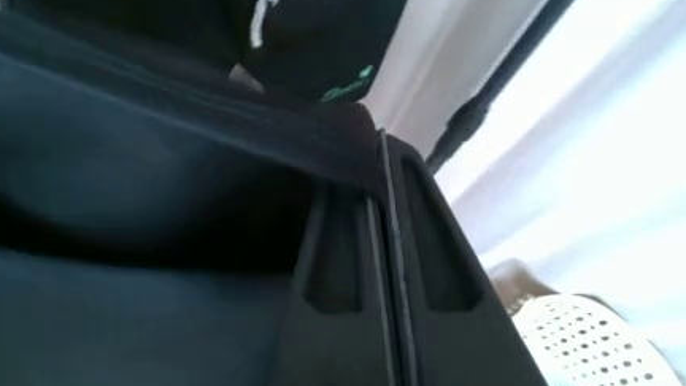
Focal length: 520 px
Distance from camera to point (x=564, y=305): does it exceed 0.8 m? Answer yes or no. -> yes
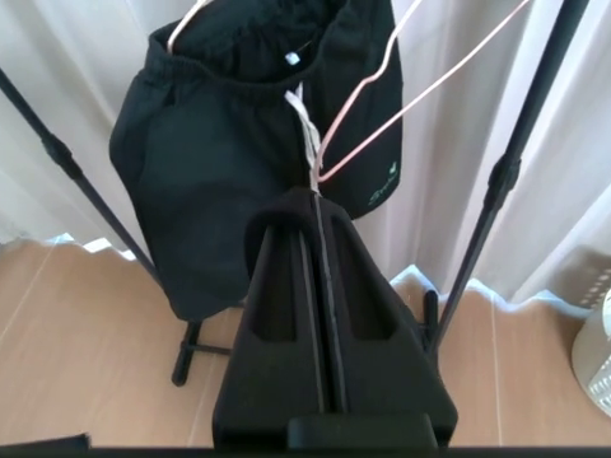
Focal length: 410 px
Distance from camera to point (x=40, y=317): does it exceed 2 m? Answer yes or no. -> no
